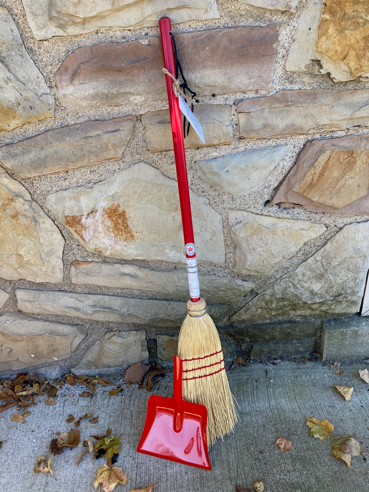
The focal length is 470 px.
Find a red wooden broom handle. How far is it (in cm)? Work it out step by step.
Pixel: (180, 159)
Edge pixels: (163, 17), (196, 300)
Size in pixels = sqrt((196 - 163)^2 + (300 - 17)^2) = 285 px
True size: about 55.3 cm
Distance = focal length * true size / size in pixels = 470 * 55.3 / 285 = 91.2 cm
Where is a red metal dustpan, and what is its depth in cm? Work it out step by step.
Pixel: (175, 427)
Edge pixels: (174, 355), (183, 463)
Size in pixels = sqrt((183 - 174)^2 + (463 - 355)^2) = 108 px
True size: about 22.7 cm
Distance = focal length * true size / size in pixels = 470 * 22.7 / 108 = 98.8 cm
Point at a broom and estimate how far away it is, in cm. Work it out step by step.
Pixel: (197, 318)
Edge pixels: (165, 17), (215, 439)
Size in pixels = sqrt((215 - 165)^2 + (439 - 17)^2) = 425 px
True size: about 90.1 cm
Distance = focal length * true size / size in pixels = 470 * 90.1 / 425 = 99.6 cm
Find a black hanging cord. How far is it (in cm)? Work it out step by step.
Pixel: (183, 85)
Edge pixels: (171, 31), (188, 135)
Size in pixels = sqrt((188 - 171)^2 + (135 - 31)^2) = 105 px
True size: about 20.5 cm
Distance = focal length * true size / size in pixels = 470 * 20.5 / 105 = 91.8 cm
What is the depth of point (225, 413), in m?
1.015
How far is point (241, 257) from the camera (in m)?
1.075
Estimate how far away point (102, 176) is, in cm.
101.6
